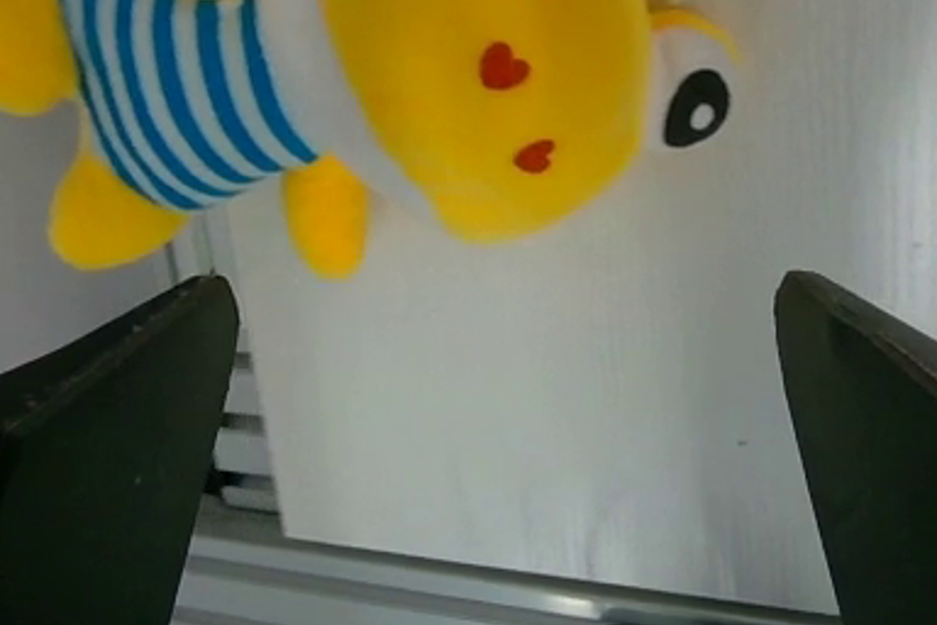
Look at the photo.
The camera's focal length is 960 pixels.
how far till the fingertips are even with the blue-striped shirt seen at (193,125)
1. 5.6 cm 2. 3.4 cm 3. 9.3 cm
3
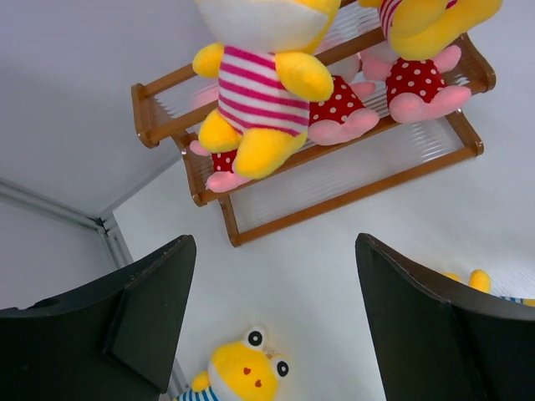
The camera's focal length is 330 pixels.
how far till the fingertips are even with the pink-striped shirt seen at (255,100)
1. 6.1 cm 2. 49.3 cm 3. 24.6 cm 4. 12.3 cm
4
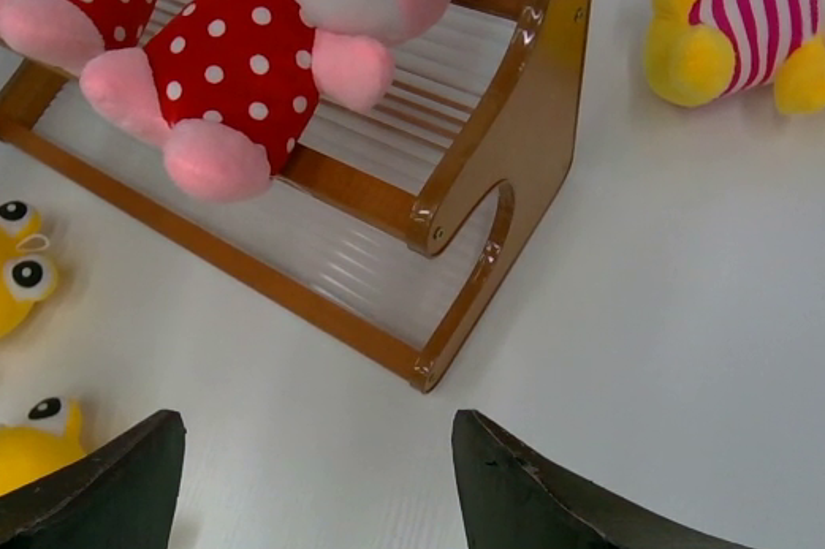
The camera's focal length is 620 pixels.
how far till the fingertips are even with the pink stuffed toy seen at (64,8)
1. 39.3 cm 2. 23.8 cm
2
